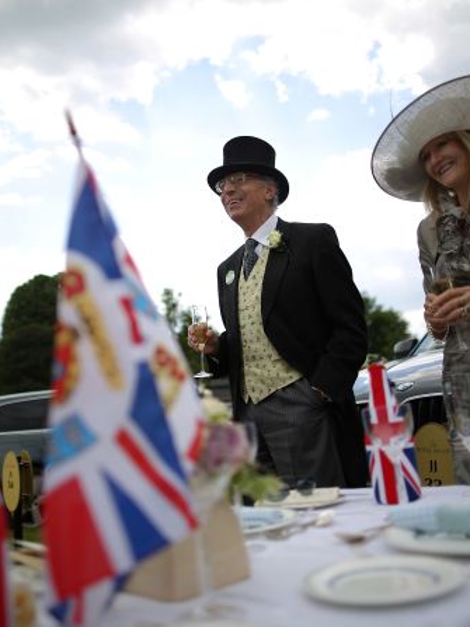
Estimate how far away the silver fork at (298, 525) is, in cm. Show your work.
Endpoints: (266, 537), (335, 514)
Real size ≈ 19.1 cm
Size in pixels = √((335 - 266)² + (537 - 514)²) = 73 px
Focal length ≈ 640 px
Depth = focal length · real size / size in pixels = 640 · 19.1 / 73 = 167.5 cm
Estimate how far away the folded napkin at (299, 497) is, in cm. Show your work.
Endpoints: (256, 503), (342, 495)
Real size ≈ 28.0 cm
Size in pixels = √((342 - 256)² + (503 - 495)²) = 86 px
Depth = focal length · real size / size in pixels = 640 · 28.0 / 86 = 208.4 cm
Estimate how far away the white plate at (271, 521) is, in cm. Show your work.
Endpoints: (239, 520), (297, 520)
Real size ≈ 16.1 cm
Size in pixels = 297 - 239 = 58 px
Depth = focal length · real size / size in pixels = 640 · 16.1 / 58 = 177.7 cm
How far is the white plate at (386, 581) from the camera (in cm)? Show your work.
Endpoints: (306, 581), (465, 581)
Real size ≈ 27.7 cm
Size in pixels = 465 - 306 = 159 px
Depth = focal length · real size / size in pixels = 640 · 27.7 / 159 = 111.5 cm
